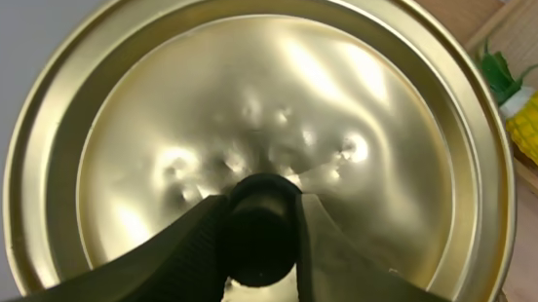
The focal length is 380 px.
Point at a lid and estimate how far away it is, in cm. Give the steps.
Location: (235, 66)
Edge pixels: (21, 112), (508, 151)
Size in pixels = √((508 − 21)² + (151 − 112)²) = 489 px
True size ≈ 16.3 cm
Distance = focal length × true size ÷ size in pixels = 380 × 16.3 ÷ 489 = 12.7 cm
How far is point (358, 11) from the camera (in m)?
0.126
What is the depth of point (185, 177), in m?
0.139
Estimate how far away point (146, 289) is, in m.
0.067
